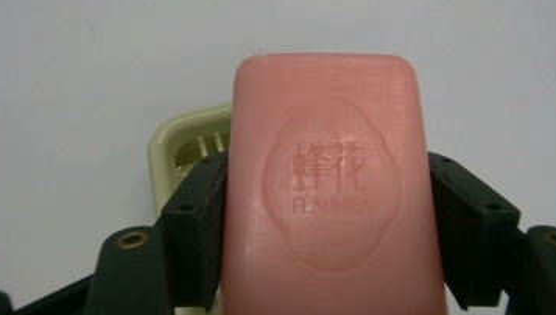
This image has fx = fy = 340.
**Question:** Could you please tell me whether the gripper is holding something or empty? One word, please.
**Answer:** Holding

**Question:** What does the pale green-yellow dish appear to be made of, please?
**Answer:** It appears to be made of plastic.

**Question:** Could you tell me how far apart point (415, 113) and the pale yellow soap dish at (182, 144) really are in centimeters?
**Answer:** The distance of point (415, 113) from the pale yellow soap dish at (182, 144) is about 12.4 cm.

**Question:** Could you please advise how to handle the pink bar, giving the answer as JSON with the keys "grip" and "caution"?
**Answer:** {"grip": "hold it gently by its two opposite sides", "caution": "avoid squeezing hard, as it may dent or slip, especially if wet"}

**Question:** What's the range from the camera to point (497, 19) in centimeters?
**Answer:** The camera's distance to point (497, 19) comes out to 24.8 cm.

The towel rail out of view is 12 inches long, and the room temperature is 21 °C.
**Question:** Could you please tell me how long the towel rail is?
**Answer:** 12 inches long

